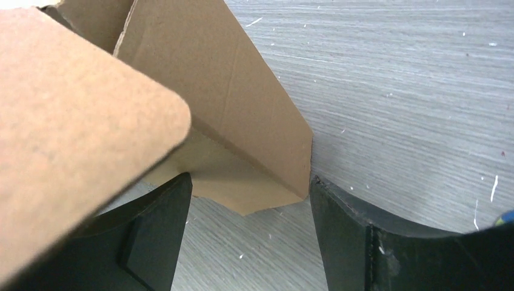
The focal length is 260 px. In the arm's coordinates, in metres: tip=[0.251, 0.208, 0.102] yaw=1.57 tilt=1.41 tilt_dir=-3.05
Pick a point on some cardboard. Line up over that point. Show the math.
Cardboard: pixel (184, 42)
Spot straight below the gripper: (248, 180)
Gap right in the image: about 0.017 m (measured in the arm's xy plane; from this camera angle, the point appears left of the landing spot)
Gap up in the image: about 0.024 m
Image right, in the arm's axes = (cos(yaw), sin(yaw)) = (cos(1.57), sin(1.57)) = (0.001, 1.000)
Image up, in the arm's axes = (-sin(yaw), cos(yaw)) = (-1.000, 0.001)
Move = gap right * image right + gap up * image up = 0.017 * (0.001, 1.000) + 0.024 * (-1.000, 0.001) = (-0.024, 0.017) m
Target = tip + move = (0.251, 0.208) + (-0.024, 0.017) = (0.227, 0.225) m
Distance to move = sqrt((-0.024)^2 + 0.017^2) = 0.029 m
Lined up before moving (within 0.02 m)? 0.029 >= 0.02, so no
